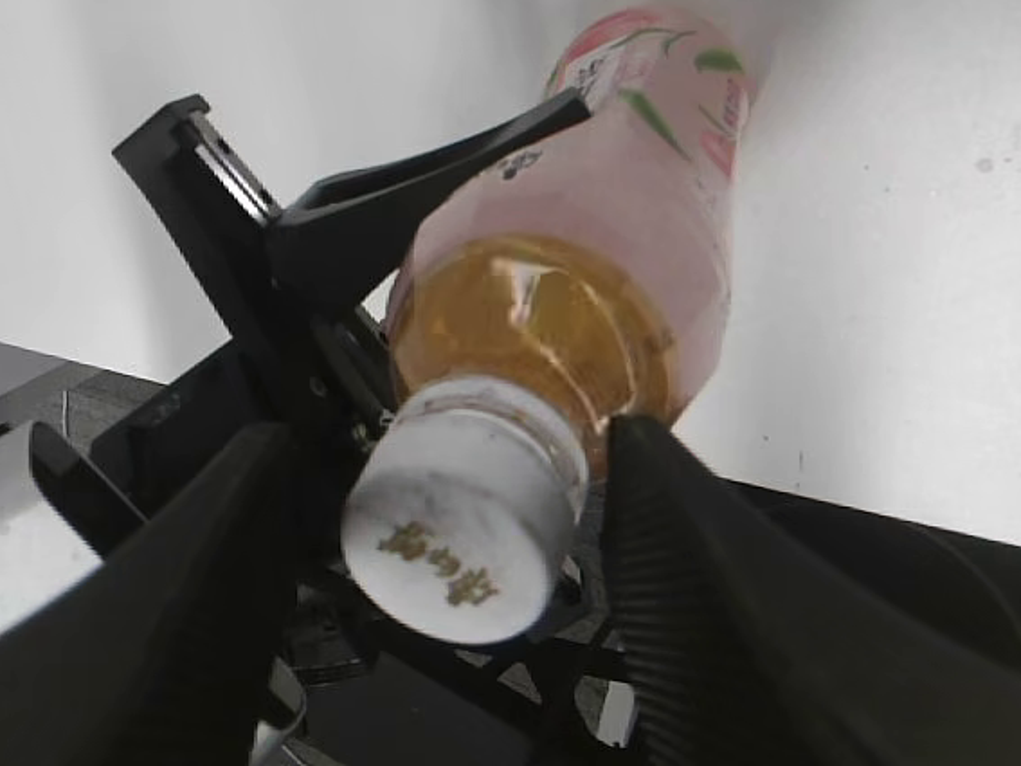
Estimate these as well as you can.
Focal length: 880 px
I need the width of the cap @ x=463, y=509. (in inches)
It measures about 1.0 inches.
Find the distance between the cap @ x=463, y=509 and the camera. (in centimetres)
Depth: 10.6 centimetres.
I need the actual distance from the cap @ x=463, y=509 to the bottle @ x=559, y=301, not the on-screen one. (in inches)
Close to 1.5 inches.
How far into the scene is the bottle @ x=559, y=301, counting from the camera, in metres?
About 0.131 metres from the camera.
